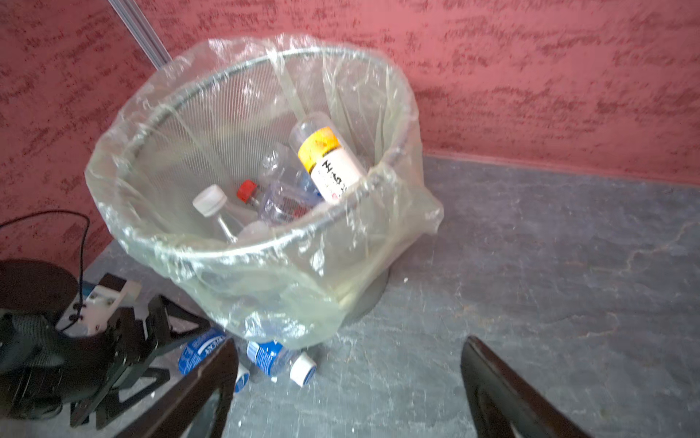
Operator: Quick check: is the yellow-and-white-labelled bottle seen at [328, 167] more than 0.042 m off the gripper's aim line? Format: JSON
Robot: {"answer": false}
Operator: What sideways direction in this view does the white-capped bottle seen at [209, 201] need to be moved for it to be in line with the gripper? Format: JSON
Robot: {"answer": "right"}
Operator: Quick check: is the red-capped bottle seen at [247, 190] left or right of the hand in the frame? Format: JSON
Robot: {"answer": "left"}
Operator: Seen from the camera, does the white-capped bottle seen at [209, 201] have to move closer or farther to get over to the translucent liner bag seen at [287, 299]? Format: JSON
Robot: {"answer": "closer"}
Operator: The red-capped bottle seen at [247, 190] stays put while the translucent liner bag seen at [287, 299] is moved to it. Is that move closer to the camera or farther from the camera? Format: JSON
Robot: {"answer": "farther"}
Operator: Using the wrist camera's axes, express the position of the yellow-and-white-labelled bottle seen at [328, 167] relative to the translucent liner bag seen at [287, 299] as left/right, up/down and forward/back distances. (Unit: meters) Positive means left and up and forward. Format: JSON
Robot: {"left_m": -0.023, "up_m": 0.104, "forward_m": 0.091}
